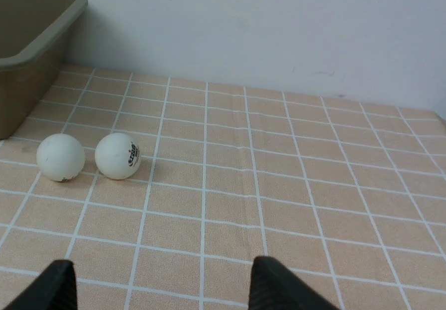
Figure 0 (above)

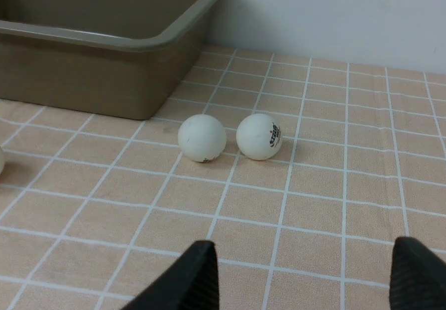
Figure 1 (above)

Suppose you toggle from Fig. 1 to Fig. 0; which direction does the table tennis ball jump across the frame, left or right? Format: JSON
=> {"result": "left"}
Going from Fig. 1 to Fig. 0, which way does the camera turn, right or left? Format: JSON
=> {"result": "right"}
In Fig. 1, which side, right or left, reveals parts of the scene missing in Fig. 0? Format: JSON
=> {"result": "left"}
